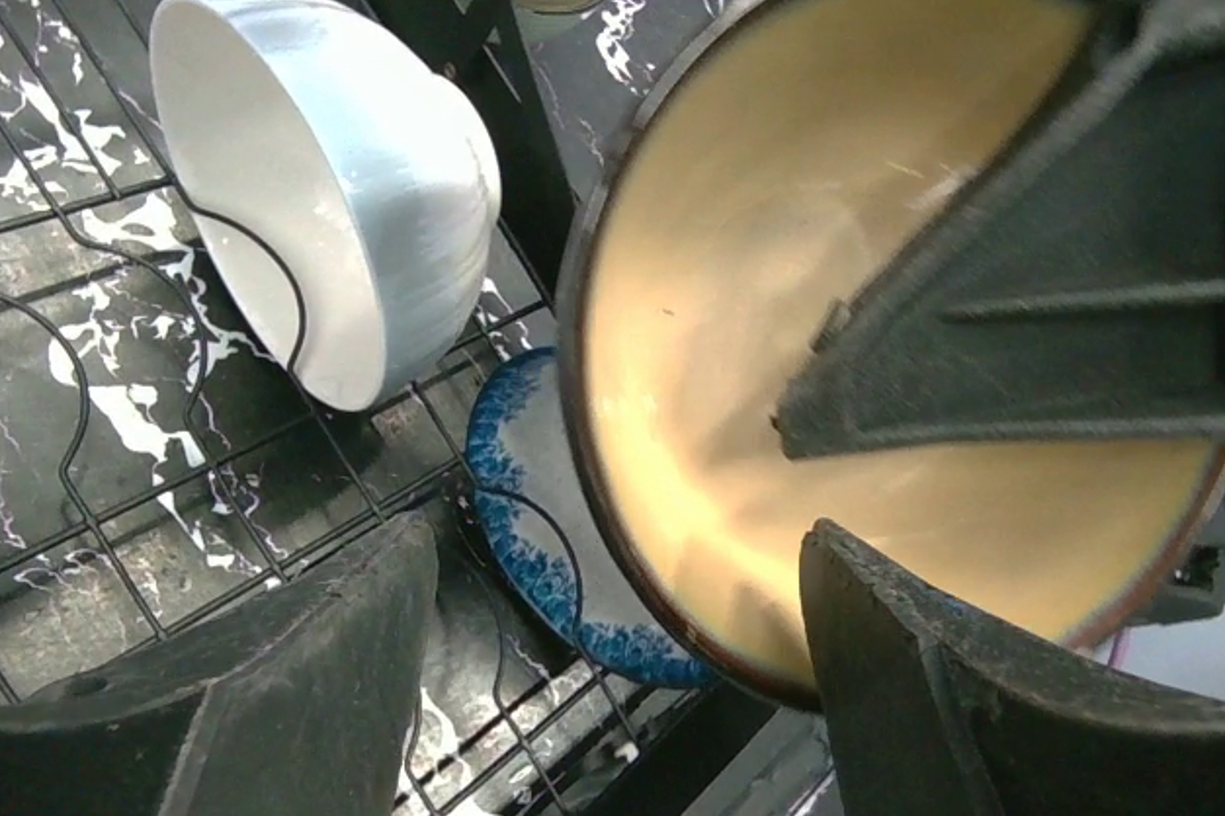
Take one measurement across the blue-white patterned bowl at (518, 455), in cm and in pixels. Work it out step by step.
True span ≈ 11.5 cm
Opposite edges: (489, 381), (634, 679)
Span in pixels = √((634 - 489)² + (679 - 381)²) = 331 px
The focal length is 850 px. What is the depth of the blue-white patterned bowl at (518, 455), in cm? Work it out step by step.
Distance from the camera = focal length × true span / span in pixels = 850 × 11.5 / 331 = 29.5 cm
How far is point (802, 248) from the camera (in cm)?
15.2
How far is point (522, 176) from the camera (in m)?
0.303
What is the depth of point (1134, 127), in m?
0.126
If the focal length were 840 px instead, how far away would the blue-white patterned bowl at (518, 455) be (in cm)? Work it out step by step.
Distance from the camera = focal length × true span / span in pixels = 840 × 11.5 / 331 = 29.2 cm
